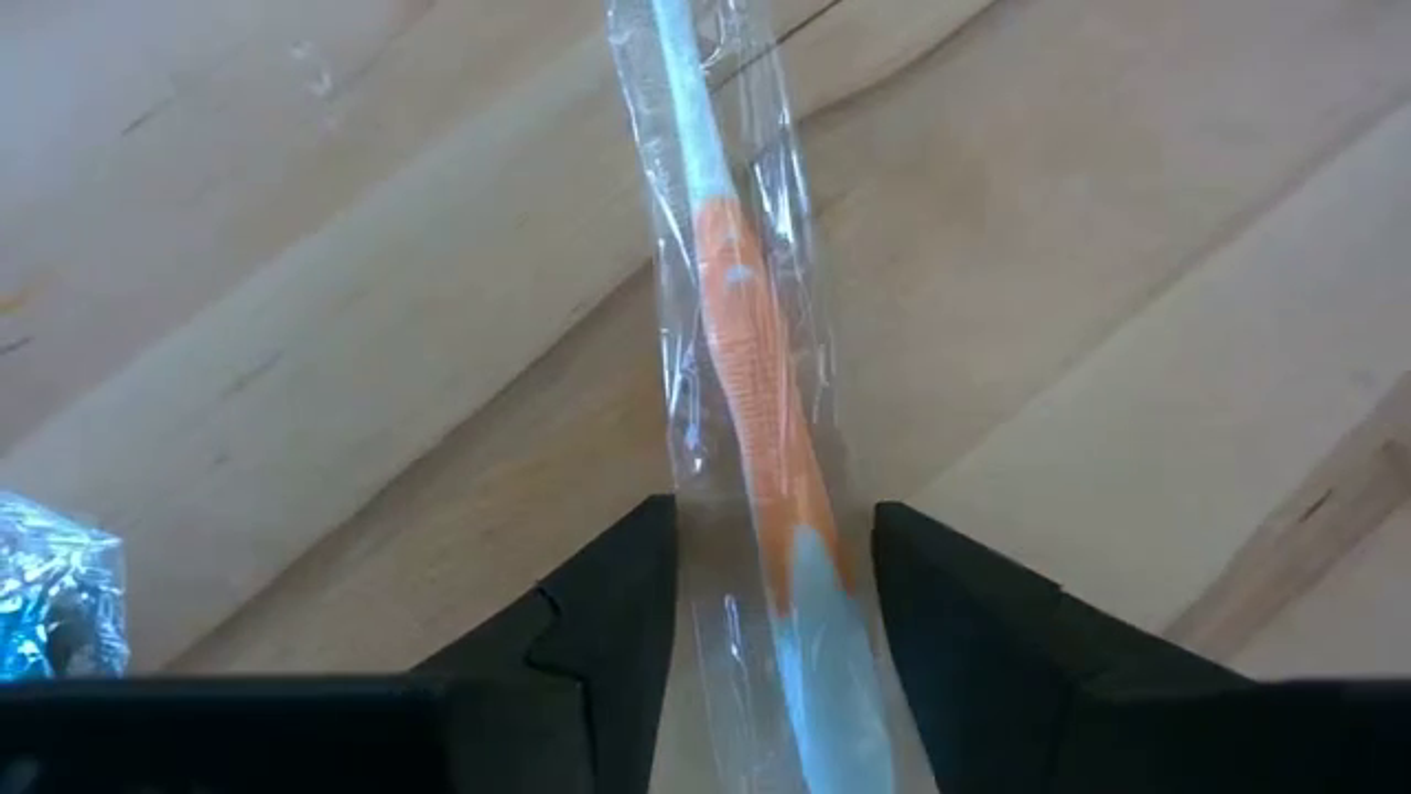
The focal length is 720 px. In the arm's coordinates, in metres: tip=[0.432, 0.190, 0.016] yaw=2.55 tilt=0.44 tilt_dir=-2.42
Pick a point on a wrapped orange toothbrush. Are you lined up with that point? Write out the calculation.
Wrapped orange toothbrush: pixel (746, 351)
Spot straight below the gripper: (777, 528)
Error right in the picture ≈ -0.006 m
Error up in the picture ≈ 0.026 m
Picture right, in the arm's axes = (cos(yaw), sin(yaw)) = (cos(2.55), sin(2.55)) = (-0.830, 0.558)
Picture up, in the arm's axes = (-sin(yaw), cos(yaw)) = (-0.558, -0.830)
Move = error right * picture right + error up * picture up = -0.006 * (-0.830, 0.558) + 0.026 * (-0.558, -0.830) = (-0.010, -0.025) m
New position = tip + move = (0.432, 0.190) + (-0.010, -0.025) = (0.422, 0.165) m
Length of the move = sqrt((-0.010)^2 + (-0.025)^2) = 0.027 m
Lined up (within 0.02 m)? 0.027 >= 0.02, so no
